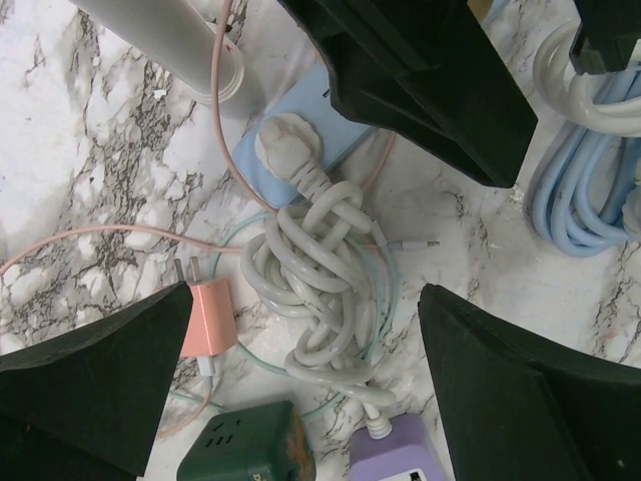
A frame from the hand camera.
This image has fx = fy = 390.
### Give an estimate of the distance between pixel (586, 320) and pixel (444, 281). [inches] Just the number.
3.4

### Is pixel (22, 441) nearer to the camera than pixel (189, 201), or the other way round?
pixel (22, 441)

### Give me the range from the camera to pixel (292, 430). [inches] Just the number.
9.1

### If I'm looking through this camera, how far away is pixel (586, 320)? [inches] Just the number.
9.0

